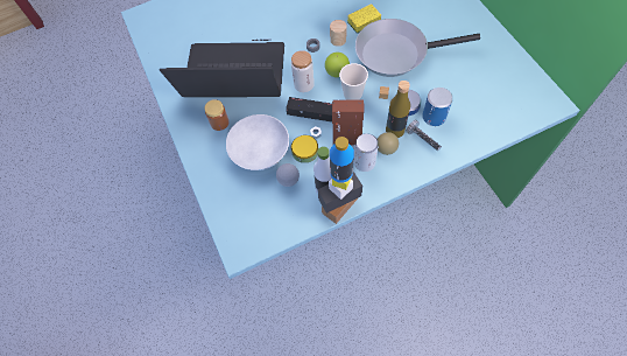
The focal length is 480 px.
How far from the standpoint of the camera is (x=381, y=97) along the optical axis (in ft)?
5.188

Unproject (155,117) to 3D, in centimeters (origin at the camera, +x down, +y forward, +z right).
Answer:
(-32.2, 252.7, -83.6)

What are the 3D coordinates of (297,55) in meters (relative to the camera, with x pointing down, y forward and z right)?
(-0.384, 1.510, -0.049)

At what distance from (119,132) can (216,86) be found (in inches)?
46.94

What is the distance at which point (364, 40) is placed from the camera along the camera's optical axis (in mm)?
1679

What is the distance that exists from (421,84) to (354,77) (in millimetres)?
223

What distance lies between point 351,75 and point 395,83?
157 mm

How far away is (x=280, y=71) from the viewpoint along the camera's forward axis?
164.4cm

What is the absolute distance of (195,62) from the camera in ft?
5.515

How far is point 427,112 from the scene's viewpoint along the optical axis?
58.74 inches

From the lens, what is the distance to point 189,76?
1458mm

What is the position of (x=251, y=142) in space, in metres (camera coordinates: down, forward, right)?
(-0.112, 1.533, -0.199)

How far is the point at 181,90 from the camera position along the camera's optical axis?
1569mm

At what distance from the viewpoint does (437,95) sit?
1452 millimetres

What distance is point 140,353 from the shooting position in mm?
1998

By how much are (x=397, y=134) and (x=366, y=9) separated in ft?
1.685

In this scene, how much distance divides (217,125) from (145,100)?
4.052 ft
